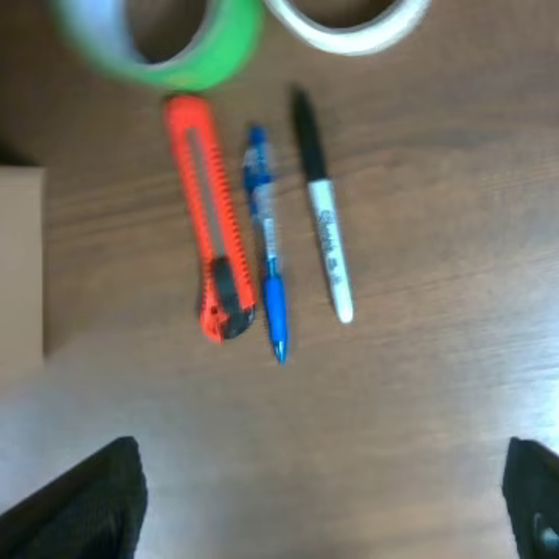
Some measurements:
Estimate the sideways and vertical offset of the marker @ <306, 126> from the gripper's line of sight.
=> 0.014 m to the left; 0.030 m up
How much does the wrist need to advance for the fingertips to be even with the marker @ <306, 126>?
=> 0.227 m
